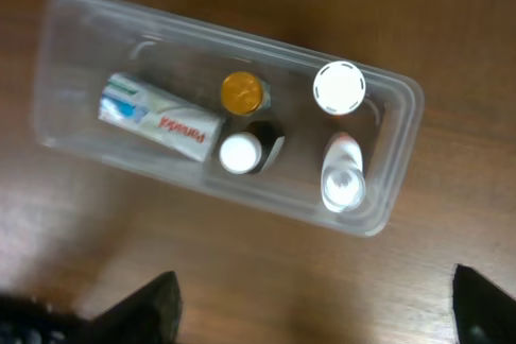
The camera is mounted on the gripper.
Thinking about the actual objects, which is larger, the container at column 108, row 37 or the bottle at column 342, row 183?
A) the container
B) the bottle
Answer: A
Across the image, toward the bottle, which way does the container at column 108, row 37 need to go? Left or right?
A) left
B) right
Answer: B
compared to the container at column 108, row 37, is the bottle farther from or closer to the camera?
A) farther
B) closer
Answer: B
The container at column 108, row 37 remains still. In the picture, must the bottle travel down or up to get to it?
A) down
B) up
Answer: B
